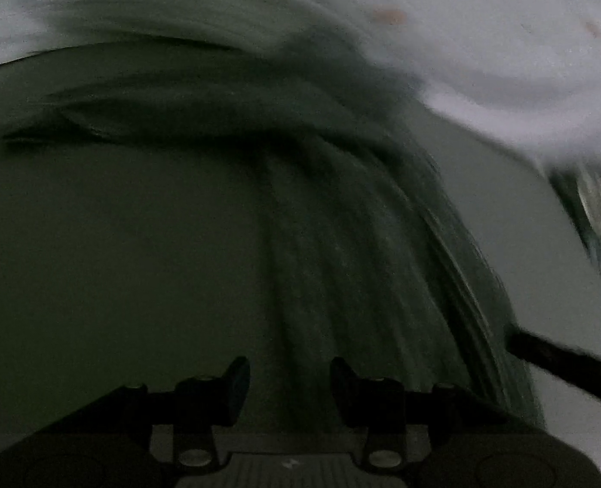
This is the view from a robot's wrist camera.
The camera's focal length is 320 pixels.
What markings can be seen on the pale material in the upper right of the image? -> Faint, blurry orange spots
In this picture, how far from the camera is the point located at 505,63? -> 391 millimetres
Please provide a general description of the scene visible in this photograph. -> The photograph shows a dim view past the two dark jaws of a gripper at the bottom edge. A dark, draped fabric with long folds lies across a smooth greyish-green surface. Pale material with a few faint orange marks is visible at the upper right.
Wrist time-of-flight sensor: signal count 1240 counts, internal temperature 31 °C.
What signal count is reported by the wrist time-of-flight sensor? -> 1240 counts
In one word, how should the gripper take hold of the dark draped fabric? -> Gently
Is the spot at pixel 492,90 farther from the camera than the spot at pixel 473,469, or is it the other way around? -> the spot at pixel 492,90
